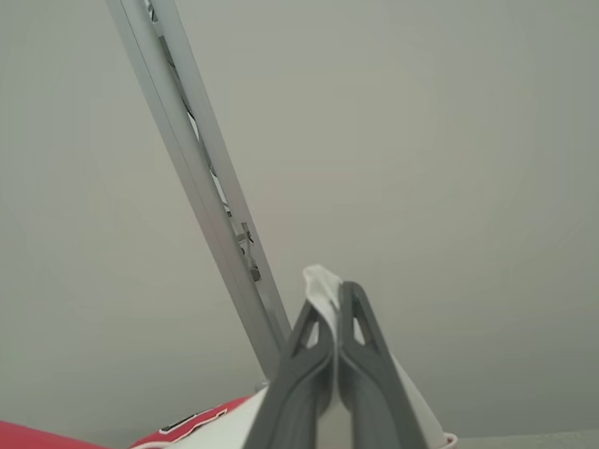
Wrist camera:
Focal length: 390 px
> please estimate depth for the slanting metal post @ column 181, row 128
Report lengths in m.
0.363 metres
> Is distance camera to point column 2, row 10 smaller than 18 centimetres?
no
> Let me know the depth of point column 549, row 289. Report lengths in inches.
14.9 inches
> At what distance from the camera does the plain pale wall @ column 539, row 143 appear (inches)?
13.3 inches
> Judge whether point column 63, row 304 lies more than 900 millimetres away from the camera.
no
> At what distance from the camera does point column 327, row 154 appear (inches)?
15.0 inches
